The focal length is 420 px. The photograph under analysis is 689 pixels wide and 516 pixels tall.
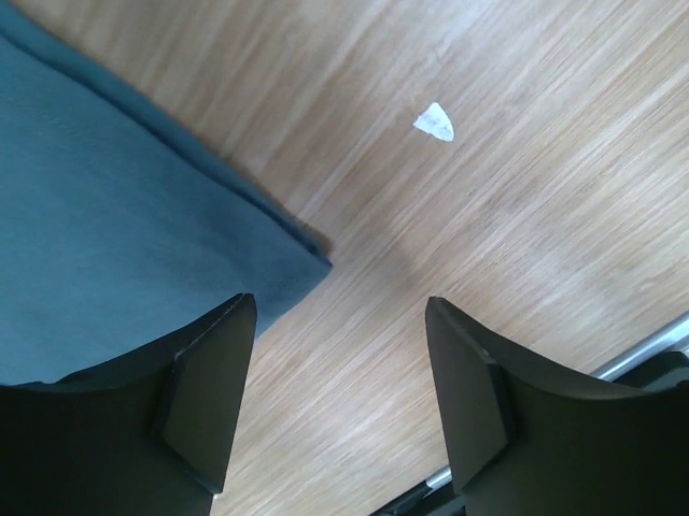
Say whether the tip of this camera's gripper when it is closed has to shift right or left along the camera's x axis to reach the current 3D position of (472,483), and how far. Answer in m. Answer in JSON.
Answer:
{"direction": "right", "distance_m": 0.032}

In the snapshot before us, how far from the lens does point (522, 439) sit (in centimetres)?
6.9

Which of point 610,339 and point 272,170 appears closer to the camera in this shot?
point 272,170

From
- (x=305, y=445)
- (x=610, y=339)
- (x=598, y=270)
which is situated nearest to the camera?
(x=598, y=270)

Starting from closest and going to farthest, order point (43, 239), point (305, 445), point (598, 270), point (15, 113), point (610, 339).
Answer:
point (15, 113) < point (43, 239) < point (598, 270) < point (610, 339) < point (305, 445)

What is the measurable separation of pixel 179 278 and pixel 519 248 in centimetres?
12.9

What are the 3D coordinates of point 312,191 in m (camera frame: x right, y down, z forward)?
(-0.011, -0.022, 0.140)

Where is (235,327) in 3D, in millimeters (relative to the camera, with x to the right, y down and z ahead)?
(-33, 21, 125)

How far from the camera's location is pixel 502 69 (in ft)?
0.401

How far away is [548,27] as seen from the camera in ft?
0.382

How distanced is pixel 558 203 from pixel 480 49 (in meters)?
0.063

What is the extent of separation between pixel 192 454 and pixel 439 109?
0.114 metres

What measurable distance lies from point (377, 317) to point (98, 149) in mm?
116

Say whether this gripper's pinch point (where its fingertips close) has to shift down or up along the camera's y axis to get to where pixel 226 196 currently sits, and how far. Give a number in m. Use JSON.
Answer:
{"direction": "up", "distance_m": 0.038}

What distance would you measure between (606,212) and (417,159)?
0.250 ft

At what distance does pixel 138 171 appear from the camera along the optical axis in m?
0.131

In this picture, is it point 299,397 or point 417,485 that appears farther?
point 417,485

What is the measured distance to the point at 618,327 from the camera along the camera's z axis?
19.0cm

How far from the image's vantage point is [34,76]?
114mm

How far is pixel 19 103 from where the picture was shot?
0.387 feet

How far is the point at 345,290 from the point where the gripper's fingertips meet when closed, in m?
0.017

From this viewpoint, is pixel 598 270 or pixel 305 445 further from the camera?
pixel 305 445

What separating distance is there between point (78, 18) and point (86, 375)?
91mm

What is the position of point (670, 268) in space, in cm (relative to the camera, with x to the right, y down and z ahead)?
(13.3, 0.4, 17.1)

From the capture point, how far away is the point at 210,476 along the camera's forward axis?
0.104 meters

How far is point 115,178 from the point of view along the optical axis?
0.435 feet

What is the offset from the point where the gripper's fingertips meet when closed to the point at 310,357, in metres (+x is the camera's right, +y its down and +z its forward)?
(-0.013, 0.026, 0.037)
